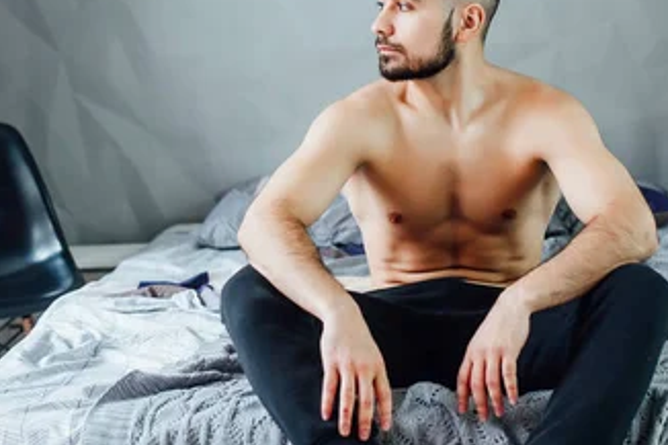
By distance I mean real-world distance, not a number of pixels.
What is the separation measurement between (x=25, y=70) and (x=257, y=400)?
93.0 inches

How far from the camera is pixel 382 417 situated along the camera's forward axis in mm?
1803

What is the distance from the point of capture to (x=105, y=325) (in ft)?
8.58

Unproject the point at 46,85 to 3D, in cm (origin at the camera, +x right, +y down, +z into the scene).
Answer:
(-92, -44, 404)

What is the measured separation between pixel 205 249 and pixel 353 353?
1800 millimetres

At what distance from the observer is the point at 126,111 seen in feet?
13.3

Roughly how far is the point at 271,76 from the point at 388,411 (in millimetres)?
2347

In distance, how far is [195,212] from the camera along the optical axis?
13.4 feet

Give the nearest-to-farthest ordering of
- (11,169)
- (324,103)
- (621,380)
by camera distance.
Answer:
(621,380)
(11,169)
(324,103)

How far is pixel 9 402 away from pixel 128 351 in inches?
15.2

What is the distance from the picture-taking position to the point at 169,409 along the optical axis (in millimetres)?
1962

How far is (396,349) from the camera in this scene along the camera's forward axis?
207 cm

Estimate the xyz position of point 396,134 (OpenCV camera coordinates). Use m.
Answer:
(0.11, -0.16, 2.24)

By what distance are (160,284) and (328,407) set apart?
1.25 m

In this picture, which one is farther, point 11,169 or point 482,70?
point 11,169

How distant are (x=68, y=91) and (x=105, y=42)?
0.20 metres

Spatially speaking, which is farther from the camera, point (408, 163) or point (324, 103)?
point (324, 103)

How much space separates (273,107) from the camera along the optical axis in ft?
13.2

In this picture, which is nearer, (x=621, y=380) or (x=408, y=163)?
(x=621, y=380)

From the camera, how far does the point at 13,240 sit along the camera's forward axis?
3307 millimetres

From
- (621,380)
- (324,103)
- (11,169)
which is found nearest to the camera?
(621,380)

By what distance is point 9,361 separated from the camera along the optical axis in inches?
92.4

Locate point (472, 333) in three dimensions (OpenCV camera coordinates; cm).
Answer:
(23, 18, 206)
